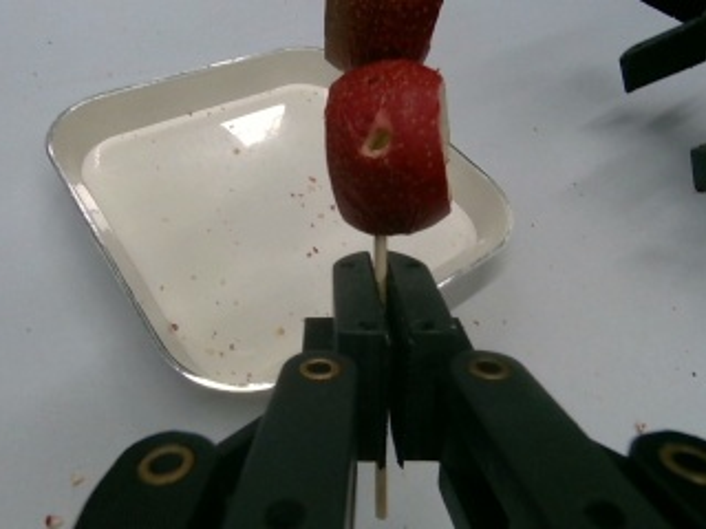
Check which of the white square tray at pixel x=179, y=221 and the point at x=188, y=62 is farther from the camera.
The point at x=188, y=62
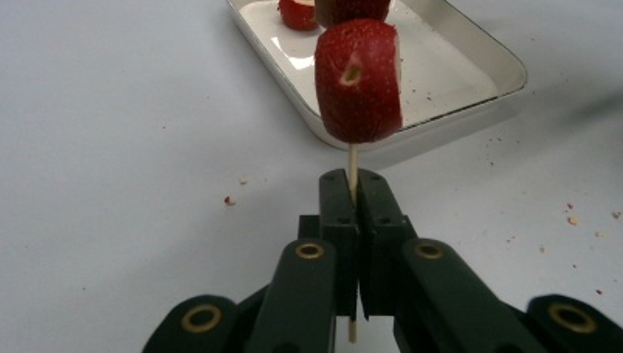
Check which of the point at x=22, y=119 and the point at x=440, y=75 is farther from the camera.
The point at x=440, y=75
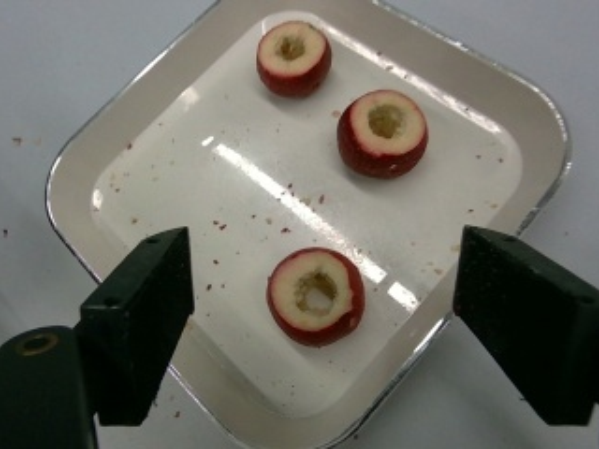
Check which of the point at x=146, y=298 and the point at x=225, y=70 is farther from the camera.
The point at x=225, y=70
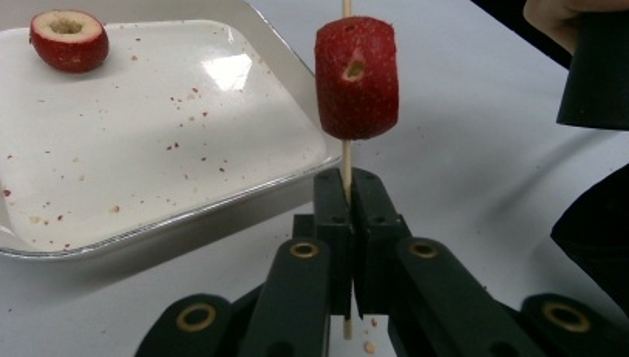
Check which of the tray at pixel x=214, y=204 and the point at x=306, y=88 is farther from the camera.
The point at x=306, y=88
